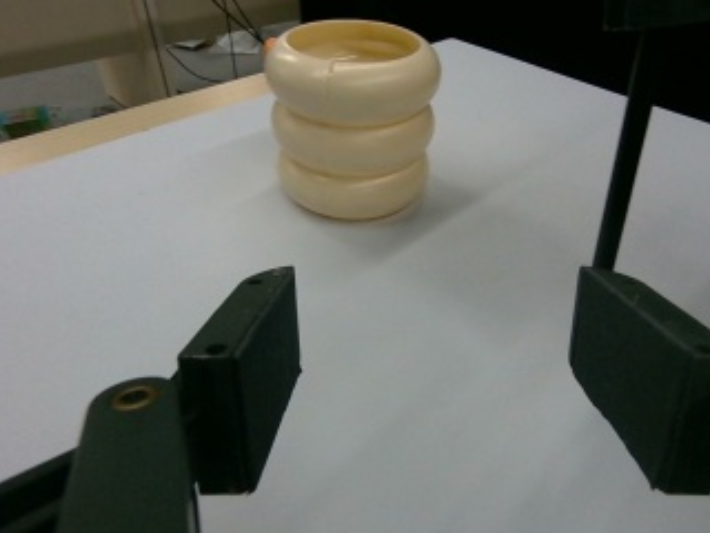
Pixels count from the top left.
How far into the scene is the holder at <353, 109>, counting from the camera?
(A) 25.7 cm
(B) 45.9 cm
A
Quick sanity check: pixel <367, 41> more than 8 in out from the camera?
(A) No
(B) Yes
B
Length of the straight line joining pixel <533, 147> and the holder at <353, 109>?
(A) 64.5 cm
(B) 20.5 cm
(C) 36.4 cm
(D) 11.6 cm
B
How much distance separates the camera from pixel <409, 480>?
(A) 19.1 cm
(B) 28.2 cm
A
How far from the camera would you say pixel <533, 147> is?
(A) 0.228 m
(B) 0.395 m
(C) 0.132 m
B
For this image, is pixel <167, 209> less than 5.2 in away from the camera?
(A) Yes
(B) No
B
